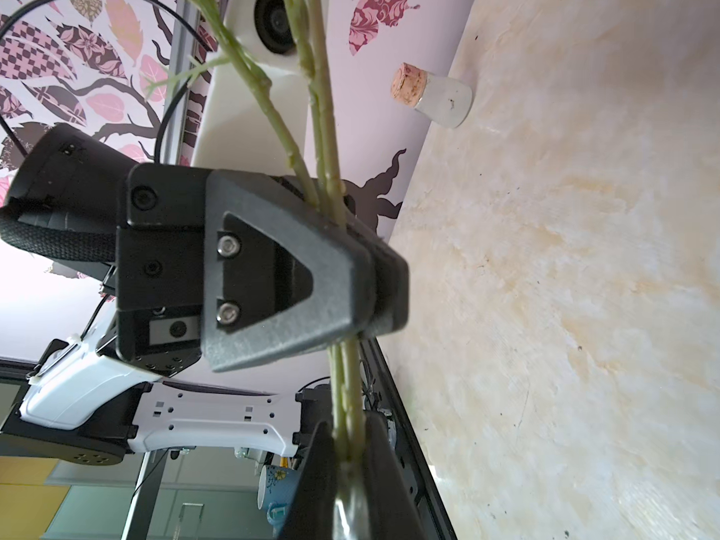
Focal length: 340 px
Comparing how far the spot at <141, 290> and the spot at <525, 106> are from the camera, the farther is the spot at <525, 106>.
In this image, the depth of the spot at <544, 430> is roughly 293 millimeters.
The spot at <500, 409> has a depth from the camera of 341 millimeters.
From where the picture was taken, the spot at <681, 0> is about 248 millimeters away.
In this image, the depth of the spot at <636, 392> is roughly 236 millimeters.
